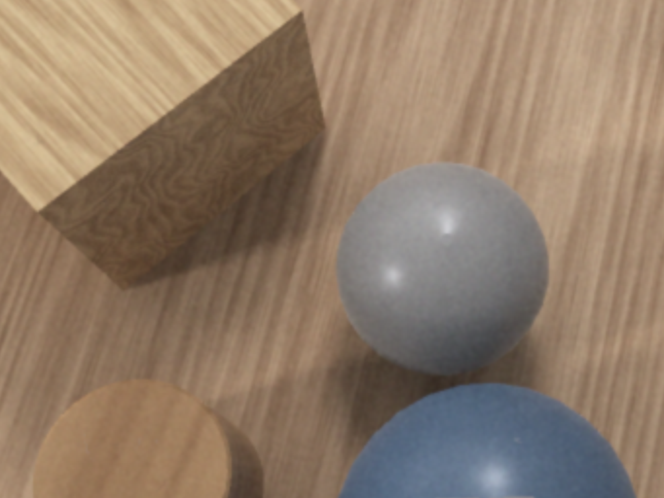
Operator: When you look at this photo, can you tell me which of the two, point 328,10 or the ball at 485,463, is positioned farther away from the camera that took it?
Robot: point 328,10
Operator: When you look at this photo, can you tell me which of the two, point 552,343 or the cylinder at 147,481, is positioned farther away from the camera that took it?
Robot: point 552,343
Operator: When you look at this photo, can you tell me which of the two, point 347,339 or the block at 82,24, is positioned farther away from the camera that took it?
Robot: point 347,339
